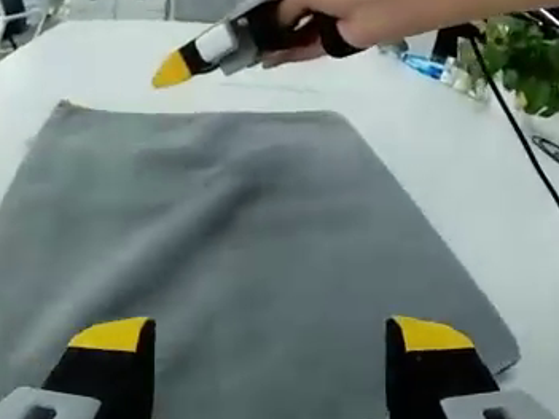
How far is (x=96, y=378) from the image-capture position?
0.238 ft

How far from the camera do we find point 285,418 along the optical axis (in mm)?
143

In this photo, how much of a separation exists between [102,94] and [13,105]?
0.131m

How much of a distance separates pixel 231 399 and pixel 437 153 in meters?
0.413

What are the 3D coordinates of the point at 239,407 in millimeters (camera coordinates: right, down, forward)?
(-19, 97, 144)

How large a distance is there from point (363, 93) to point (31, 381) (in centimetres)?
63.1

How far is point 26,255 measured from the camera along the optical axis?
7.01 inches

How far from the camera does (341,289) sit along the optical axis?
0.217 meters

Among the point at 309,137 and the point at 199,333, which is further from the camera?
the point at 309,137

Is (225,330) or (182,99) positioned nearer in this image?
(225,330)

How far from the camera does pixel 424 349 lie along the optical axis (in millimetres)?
89

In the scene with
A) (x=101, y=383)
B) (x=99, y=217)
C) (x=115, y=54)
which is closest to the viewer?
(x=101, y=383)

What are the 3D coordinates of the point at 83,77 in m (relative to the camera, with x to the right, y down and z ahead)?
(-0.306, -0.195, 0.431)

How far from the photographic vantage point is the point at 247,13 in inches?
9.10

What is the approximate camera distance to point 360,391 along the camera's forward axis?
160mm

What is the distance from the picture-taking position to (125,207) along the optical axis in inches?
9.37

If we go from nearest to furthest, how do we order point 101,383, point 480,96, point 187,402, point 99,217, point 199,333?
point 101,383, point 187,402, point 199,333, point 99,217, point 480,96

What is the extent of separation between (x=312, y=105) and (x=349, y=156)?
0.508 feet

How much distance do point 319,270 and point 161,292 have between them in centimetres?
10.4

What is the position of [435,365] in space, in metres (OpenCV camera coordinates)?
(0.043, 0.045, 0.081)

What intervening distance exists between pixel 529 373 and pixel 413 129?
407 mm

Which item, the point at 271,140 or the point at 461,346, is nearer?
the point at 461,346

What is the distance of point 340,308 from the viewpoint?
20.4cm
